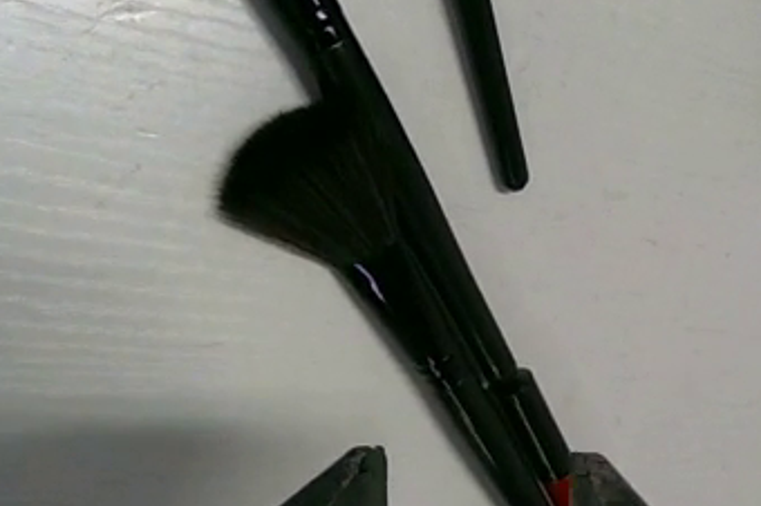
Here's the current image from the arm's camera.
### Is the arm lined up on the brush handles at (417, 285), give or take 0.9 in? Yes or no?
No.

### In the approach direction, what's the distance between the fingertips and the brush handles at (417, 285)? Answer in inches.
Approximately 3.2 in.

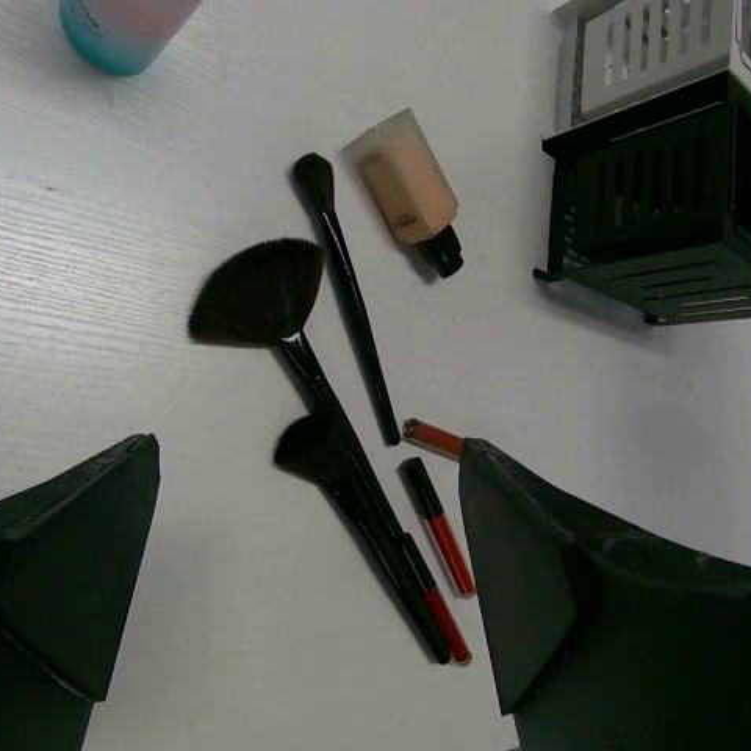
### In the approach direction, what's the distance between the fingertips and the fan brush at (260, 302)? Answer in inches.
Approximately 5.6 in.

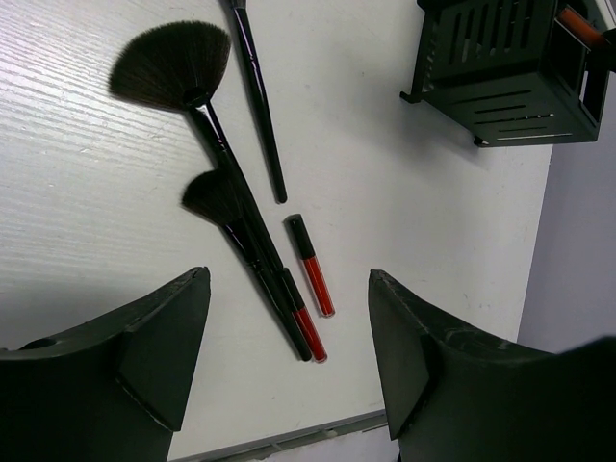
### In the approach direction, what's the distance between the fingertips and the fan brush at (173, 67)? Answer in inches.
Approximately 5.6 in.

